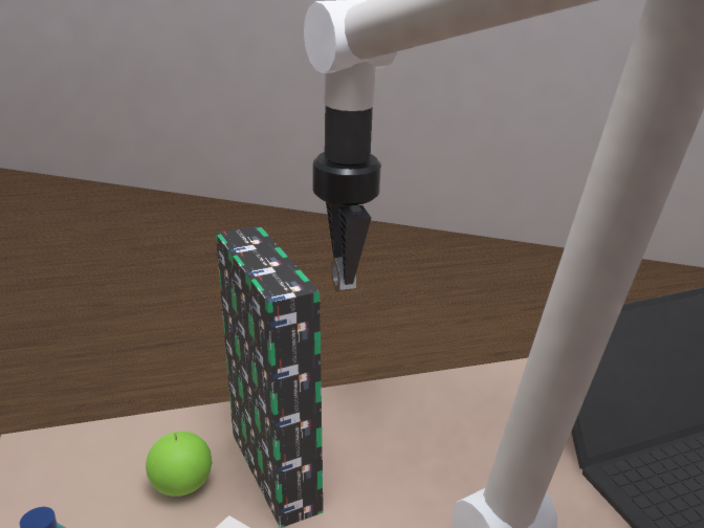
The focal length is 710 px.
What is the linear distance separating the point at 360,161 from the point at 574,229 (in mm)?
328

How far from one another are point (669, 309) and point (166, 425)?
2.285 feet

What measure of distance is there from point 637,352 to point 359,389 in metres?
0.387

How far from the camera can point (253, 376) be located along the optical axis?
78.4 cm

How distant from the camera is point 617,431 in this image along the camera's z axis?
0.894 m

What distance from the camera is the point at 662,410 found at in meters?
0.919

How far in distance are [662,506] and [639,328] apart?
229 millimetres

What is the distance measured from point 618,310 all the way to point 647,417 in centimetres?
48.6

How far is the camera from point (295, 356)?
71.5cm

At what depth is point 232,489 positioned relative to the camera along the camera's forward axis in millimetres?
858

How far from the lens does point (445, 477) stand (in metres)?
0.876

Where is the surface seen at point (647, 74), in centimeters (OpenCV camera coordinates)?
(16.9, -10.8, 40.0)

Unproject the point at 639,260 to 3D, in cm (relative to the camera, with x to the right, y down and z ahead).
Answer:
(19.3, -0.2, 47.3)

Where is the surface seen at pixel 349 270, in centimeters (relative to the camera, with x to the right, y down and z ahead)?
(-0.3, 0.8, 81.4)

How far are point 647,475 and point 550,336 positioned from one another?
45.0 centimetres

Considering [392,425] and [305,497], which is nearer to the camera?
[305,497]

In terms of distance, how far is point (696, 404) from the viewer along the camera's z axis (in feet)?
3.072

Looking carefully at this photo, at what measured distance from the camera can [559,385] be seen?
1.750 ft

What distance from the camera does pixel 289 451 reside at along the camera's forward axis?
0.762 meters
